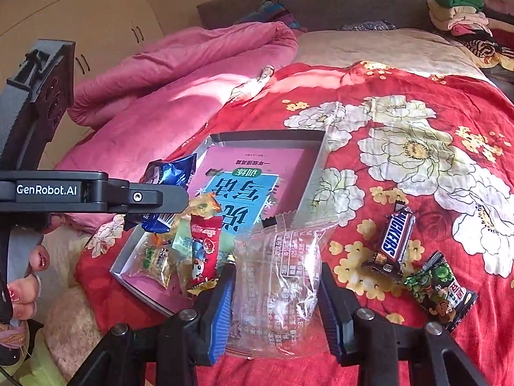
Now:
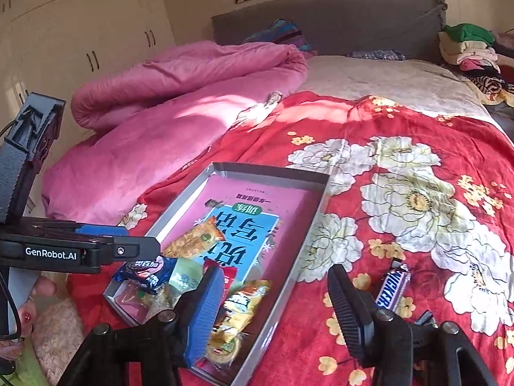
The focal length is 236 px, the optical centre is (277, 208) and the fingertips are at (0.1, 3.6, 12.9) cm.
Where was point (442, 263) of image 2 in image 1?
[447, 204]
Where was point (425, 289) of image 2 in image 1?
[432, 230]
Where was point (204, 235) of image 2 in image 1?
[201, 204]
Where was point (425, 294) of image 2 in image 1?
[432, 236]
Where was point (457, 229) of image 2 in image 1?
[458, 172]
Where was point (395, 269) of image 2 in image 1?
[399, 212]
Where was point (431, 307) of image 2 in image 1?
[441, 248]
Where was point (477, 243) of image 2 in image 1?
[481, 185]
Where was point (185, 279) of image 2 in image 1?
[188, 242]
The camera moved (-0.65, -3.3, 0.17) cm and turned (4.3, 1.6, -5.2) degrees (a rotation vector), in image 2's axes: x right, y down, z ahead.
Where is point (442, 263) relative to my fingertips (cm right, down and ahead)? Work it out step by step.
Same point in image 1: (447, 204)
Lens distortion: too large to triangulate
Estimated depth ~ 21.0 cm
Right of the camera ~ 18.4 cm
Down from the camera ~ 6.1 cm
From the fingertips = (right, down, depth) - fingertips = (18.4, 6.1, 21.0) - (0.1, 3.6, 12.9) = (18.3, 2.5, 8.1) cm
Would closing now pinch that exact spot? no
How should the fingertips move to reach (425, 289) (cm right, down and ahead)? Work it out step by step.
Same point in image 1: (432, 230)
Lens distortion: too large to triangulate
Estimated depth ~ 20.1 cm
Right of the camera ~ 15.5 cm
Down from the camera ~ 8.4 cm
From the fingertips = (right, down, depth) - fingertips = (15.5, 8.4, 20.1) - (0.1, 3.6, 12.9) = (15.4, 4.8, 7.2) cm
Would closing now pinch that exact spot? no
